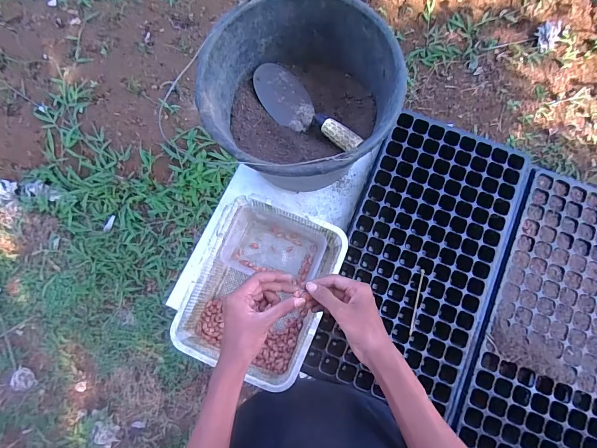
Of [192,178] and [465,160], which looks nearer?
[465,160]

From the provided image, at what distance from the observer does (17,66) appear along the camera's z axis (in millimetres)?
1350

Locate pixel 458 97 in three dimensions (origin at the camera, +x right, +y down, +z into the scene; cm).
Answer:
(62.1, -49.0, 139.9)

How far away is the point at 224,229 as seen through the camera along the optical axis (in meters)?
0.635

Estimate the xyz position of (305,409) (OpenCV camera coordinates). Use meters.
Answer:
(0.010, 0.254, 0.491)

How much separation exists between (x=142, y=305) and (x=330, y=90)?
1.062 meters

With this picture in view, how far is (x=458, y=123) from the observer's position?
4.464 feet

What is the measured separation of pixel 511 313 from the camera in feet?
2.010

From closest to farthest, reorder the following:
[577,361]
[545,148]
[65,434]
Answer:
[577,361]
[65,434]
[545,148]

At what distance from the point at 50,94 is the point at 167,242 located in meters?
0.682

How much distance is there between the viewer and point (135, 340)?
51.45 inches

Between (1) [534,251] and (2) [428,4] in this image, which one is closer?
(1) [534,251]

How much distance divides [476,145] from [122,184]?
1.219m

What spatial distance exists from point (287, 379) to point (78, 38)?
1.469 metres

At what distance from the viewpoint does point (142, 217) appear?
139.6 centimetres

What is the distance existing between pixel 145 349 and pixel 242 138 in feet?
3.308

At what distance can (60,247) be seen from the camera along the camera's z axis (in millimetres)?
1362

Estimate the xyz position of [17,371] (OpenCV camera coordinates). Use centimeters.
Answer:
(-98.1, 51.5, 127.2)

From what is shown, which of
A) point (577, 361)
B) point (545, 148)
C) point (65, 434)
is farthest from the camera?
point (545, 148)

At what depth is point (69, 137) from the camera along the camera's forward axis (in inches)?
52.73

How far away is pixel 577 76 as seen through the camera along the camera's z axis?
1385 millimetres

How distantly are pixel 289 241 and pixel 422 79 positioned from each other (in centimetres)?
107.3

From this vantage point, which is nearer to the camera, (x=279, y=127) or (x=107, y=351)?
(x=279, y=127)
